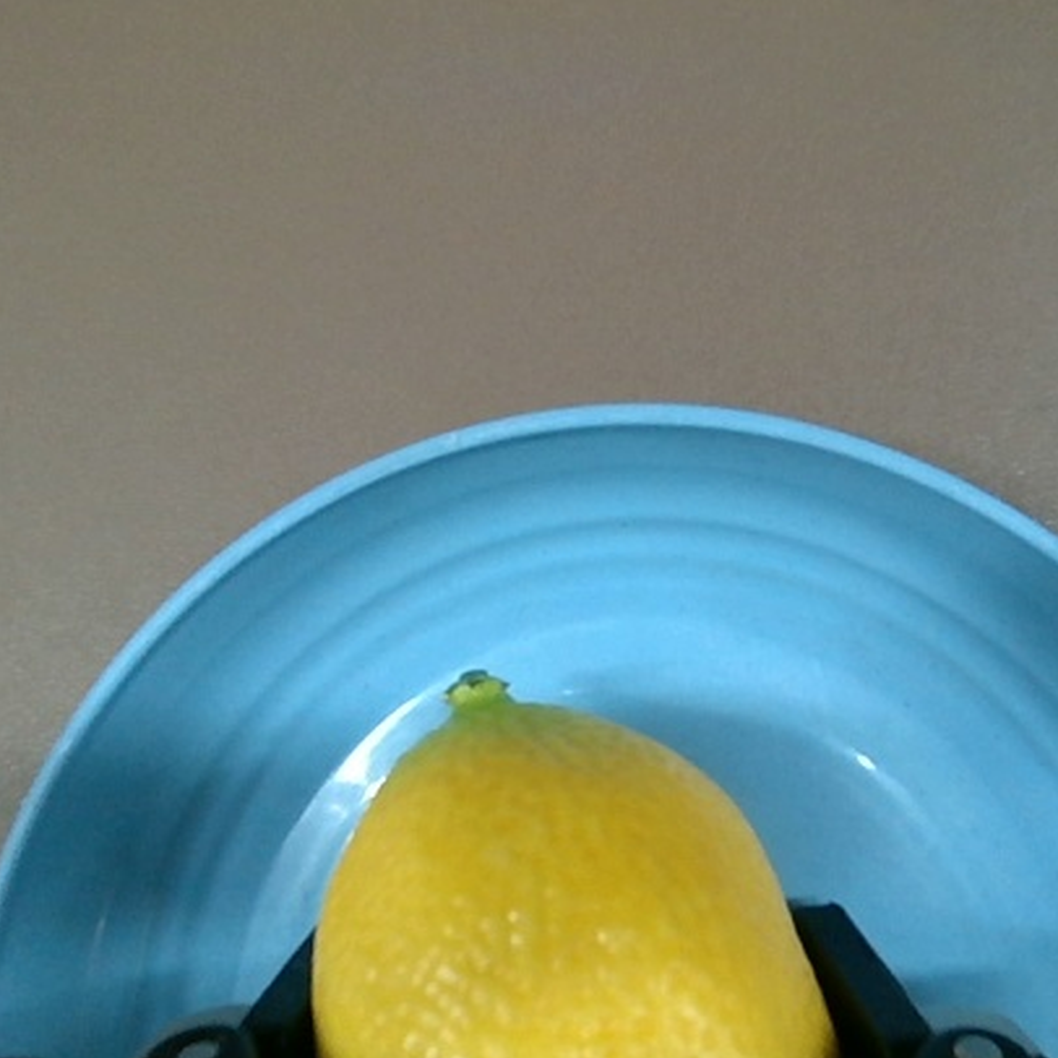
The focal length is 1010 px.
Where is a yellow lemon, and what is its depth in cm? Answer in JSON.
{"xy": [564, 936], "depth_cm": 10.4}
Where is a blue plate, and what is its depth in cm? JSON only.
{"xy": [866, 608], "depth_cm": 15.1}
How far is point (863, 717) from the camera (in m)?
0.15
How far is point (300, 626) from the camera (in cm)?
15.4
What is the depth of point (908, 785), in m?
0.15
